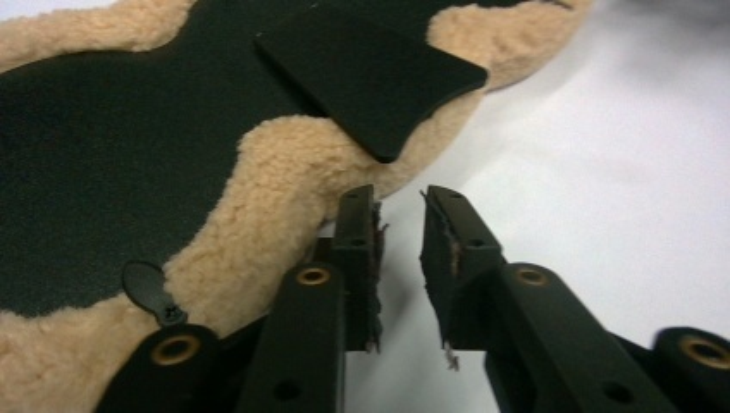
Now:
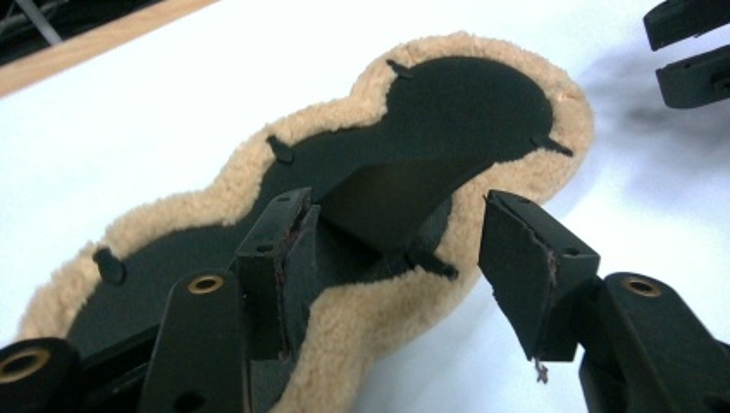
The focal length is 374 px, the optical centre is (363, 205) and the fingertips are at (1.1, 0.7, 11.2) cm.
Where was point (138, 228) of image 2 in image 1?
[8, 41]
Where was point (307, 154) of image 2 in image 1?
out of view
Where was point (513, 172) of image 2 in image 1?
[504, 17]
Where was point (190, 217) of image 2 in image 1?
[86, 36]
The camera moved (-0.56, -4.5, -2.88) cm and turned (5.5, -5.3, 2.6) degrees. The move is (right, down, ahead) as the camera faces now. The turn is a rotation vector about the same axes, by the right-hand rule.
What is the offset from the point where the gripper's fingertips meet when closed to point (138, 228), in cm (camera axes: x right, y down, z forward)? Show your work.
In image 1: (8, 41)
Lens distortion: small
Without the rotation = (8, 41) rotated by (-5.5, 5.3, -2.6) degrees = (73, 106)
Disparity in y = 106 - 228 = -122 px
Pixels from centre = 106 - 205 = -99 px
Depth = (focal length · move down - pixels from centre · move ahead) / disparity = (374 · (-4.5) - (-99) · (-2.88)) / (-122) = (-1683 - 285.12) / (-122) = -1968.12 / (-122) = 16.1 cm
Right of the camera = (x - centre x) · depth / focal length = (138 - 363) · 16.1 / 374 = -9.7 cm
Down from the camera = (y - centre y) · depth / focal length = (228 - 205) · 16.1 / 374 = 1.0 cm
Offset = (right, down, depth) - fingertips = (-9.7, 1.0, 16.1) - (1.1, 0.7, 11.2) = (-10.8, 0.3, 4.9) cm
Would the fingertips close on that exact spot? no
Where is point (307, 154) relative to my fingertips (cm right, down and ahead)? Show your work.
In image 1: out of view, so can't triangulate
Depth by eye ≈ 18.7 cm
Right of the camera = (x - centre x) · depth / focal length = (307 - 363) · 18.7 / 374 = -2.8 cm
Down from the camera = (y - centre y) · depth / focal length = (154 - 205) · 18.7 / 374 = -2.5 cm
Offset = (right, down, depth) - fingertips = (-2.8, -2.5, 18.7) - (1.1, 0.7, 11.2) = (-3.9, -3.2, 7.5) cm
Would the fingertips close on that exact spot? no
